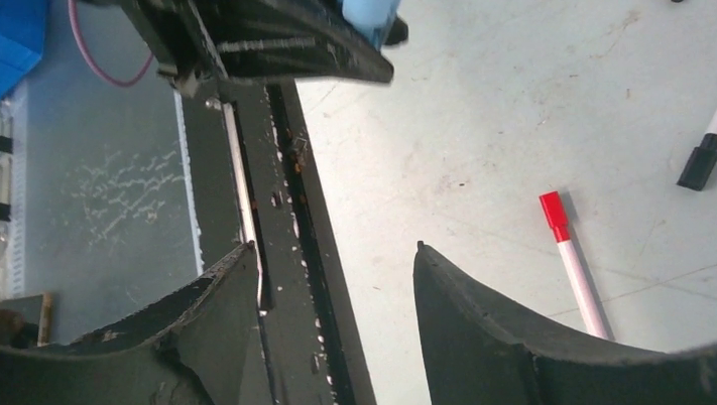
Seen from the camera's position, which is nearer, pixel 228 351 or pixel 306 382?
pixel 228 351

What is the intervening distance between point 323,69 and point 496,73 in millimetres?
192

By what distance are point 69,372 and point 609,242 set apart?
31.1cm

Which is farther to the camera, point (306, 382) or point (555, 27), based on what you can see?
point (306, 382)

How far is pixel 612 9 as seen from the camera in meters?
0.316

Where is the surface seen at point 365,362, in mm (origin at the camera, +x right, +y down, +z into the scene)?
(5, 128, 347)

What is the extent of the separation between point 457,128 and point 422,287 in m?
0.241

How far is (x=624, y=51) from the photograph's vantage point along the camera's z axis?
12.07 inches

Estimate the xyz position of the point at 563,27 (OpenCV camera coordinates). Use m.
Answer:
(0.152, -0.130, 0.329)

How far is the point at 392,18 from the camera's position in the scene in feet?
0.609

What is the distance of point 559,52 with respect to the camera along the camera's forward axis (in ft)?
1.072

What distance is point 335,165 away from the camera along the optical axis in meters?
0.397

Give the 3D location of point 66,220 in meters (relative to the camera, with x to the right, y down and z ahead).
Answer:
(-0.401, 0.024, 0.574)

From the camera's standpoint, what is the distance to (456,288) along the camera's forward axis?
0.104 meters

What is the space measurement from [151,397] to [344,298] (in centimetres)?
31.0

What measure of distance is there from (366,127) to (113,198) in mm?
353

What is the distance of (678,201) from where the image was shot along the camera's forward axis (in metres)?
0.275

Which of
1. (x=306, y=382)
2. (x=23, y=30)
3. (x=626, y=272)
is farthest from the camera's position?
(x=23, y=30)

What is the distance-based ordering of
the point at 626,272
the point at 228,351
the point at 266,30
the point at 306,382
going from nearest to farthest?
the point at 228,351, the point at 266,30, the point at 626,272, the point at 306,382

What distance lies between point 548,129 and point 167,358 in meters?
0.312

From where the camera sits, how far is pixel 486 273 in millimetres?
318

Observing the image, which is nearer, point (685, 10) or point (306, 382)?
point (685, 10)

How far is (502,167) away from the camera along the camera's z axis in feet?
1.077
